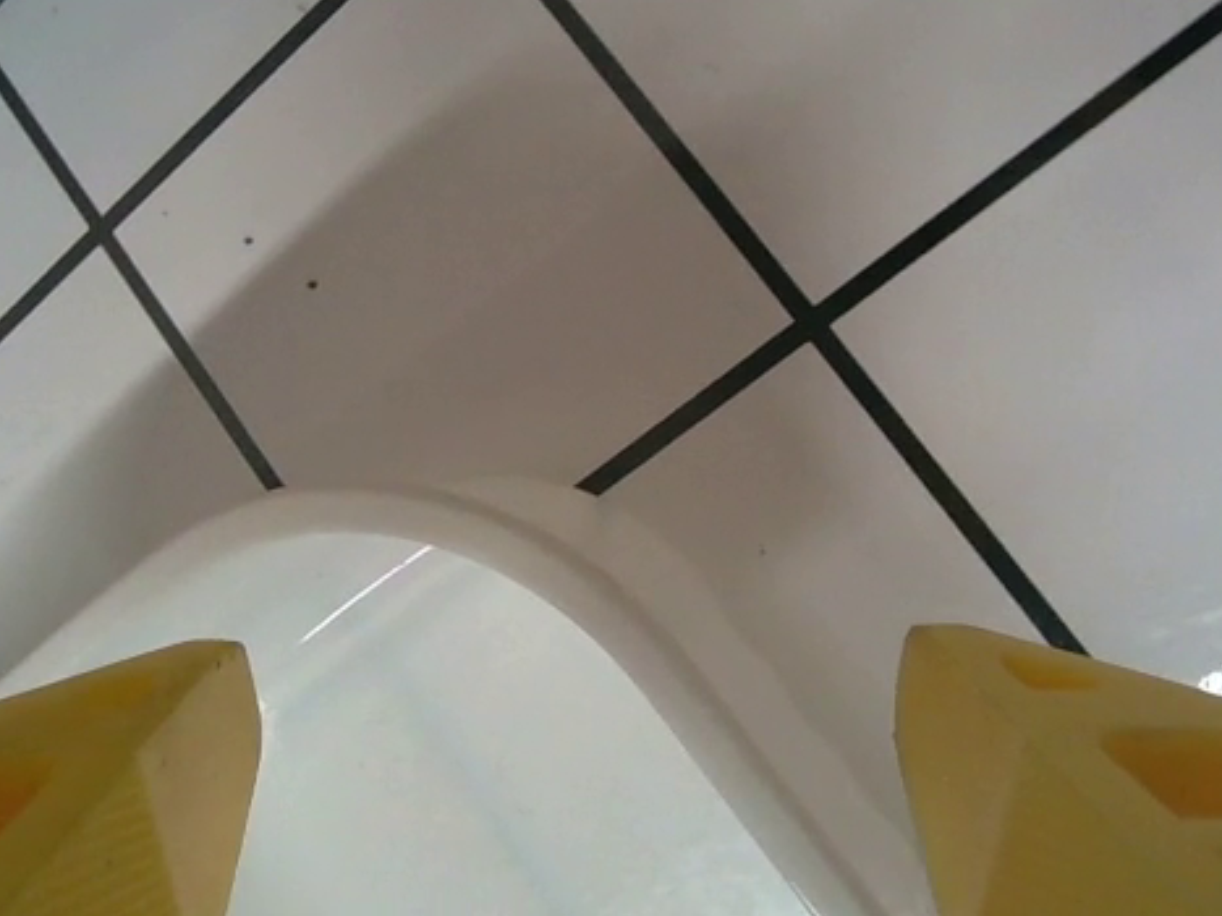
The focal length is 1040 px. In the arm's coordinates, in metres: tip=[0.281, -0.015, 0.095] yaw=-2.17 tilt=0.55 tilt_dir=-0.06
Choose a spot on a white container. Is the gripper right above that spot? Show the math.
White container: at (576, 545)
Where the gripper would land: (721, 508)
Offset right in the picture ≈ -0.025 m
Offset up in the picture ≈ -0.006 m
Picture right, in the arm's axes = (cos(yaw), sin(yaw)) = (cos(-2.17), sin(-2.17)) = (-0.564, -0.826)
Picture up, in the arm's axes = (-sin(yaw), cos(yaw)) = (0.826, -0.564)
Move = offset right × picture right + offset up × picture up = -0.025 × (-0.564, -0.826) + (-0.006) × (0.826, -0.564) = (0.009, 0.024) m
New position = tip + move = (0.281, -0.015) + (0.009, 0.024) = (0.290, 0.009) m
Length of the move = √(0.009² + 0.024²) = 0.026 m
Lined up (within 0.02 m)? 0.026 ≥ 0.02, so no
